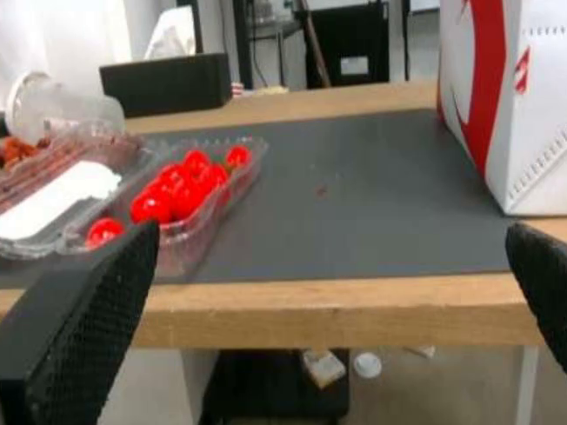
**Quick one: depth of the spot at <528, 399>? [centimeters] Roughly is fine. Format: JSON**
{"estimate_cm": 91}

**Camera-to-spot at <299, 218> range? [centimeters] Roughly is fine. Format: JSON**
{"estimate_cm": 34}

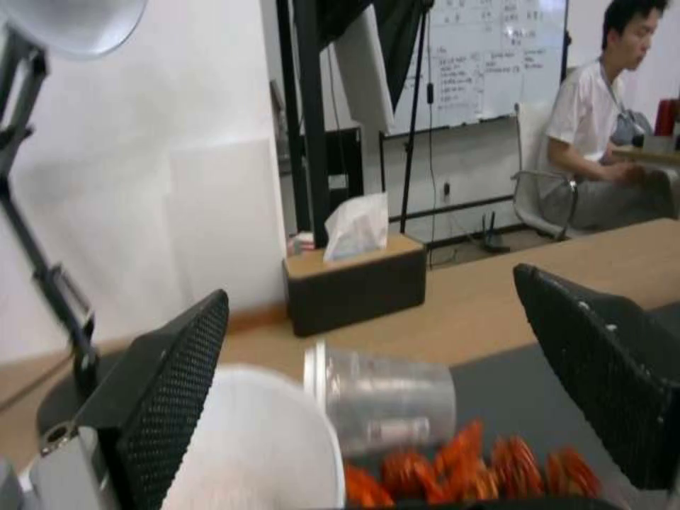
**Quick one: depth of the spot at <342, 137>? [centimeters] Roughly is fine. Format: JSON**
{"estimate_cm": 255}

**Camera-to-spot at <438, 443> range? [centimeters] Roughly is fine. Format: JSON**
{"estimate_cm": 32}

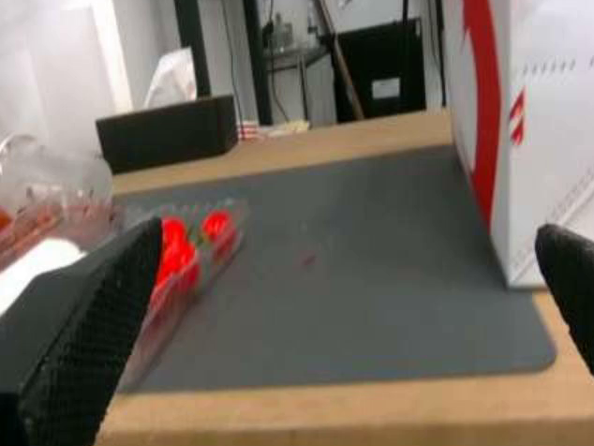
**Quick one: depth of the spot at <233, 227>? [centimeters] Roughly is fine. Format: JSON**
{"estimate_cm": 39}

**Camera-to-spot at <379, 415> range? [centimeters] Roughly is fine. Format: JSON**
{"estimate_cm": 20}

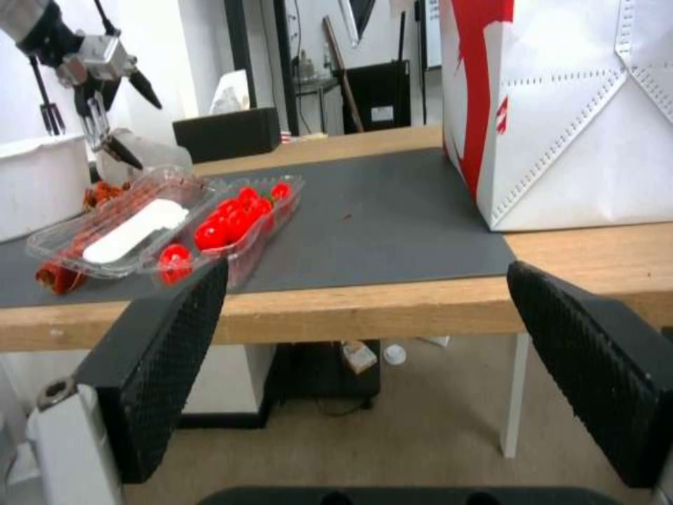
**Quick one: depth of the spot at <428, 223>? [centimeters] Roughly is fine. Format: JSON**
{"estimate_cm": 34}

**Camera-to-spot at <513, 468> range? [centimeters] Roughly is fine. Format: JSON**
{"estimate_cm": 100}

